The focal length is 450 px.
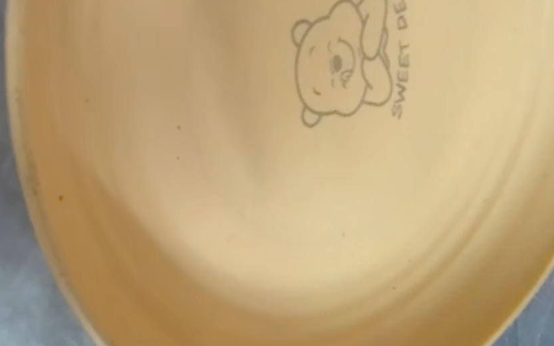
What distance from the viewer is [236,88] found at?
124 mm

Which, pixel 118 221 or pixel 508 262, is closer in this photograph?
pixel 118 221

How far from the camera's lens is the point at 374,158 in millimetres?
161

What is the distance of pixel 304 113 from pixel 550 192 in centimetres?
10.2

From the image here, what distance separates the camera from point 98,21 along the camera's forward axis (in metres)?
0.095

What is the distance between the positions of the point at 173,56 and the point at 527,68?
0.435 feet

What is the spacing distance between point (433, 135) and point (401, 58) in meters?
0.031

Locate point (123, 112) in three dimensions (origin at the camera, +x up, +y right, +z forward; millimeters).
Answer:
(14, -38, 105)

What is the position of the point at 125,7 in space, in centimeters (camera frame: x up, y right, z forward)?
(3.7, -3.5, 9.8)

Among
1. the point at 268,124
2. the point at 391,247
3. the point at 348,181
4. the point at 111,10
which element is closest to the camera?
the point at 111,10

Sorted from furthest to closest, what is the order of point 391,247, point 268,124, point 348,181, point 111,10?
point 391,247, point 348,181, point 268,124, point 111,10

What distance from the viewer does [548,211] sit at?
0.621ft

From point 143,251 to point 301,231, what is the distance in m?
0.055

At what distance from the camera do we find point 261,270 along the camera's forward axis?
14.6cm

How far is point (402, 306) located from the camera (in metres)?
0.177

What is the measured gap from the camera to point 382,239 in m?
0.173

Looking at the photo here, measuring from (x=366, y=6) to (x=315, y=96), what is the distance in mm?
29

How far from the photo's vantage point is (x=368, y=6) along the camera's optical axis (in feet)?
0.470

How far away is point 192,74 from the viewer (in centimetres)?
11.5

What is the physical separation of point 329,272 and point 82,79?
0.341 ft

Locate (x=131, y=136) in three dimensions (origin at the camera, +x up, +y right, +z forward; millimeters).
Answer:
(9, -37, 108)

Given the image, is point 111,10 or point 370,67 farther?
point 370,67

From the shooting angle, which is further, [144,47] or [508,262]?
[508,262]
